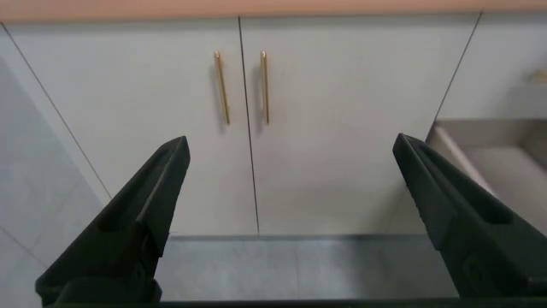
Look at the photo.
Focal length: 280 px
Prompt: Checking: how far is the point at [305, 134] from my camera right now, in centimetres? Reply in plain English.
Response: The estimated depth of the point at [305, 134] from the camera is 55.7 cm.

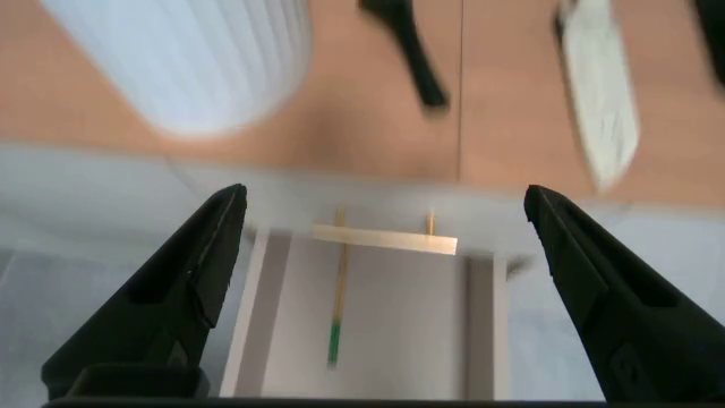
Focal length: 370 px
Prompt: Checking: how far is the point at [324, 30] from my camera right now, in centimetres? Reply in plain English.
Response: The estimated depth of the point at [324, 30] from the camera is 31.9 cm.

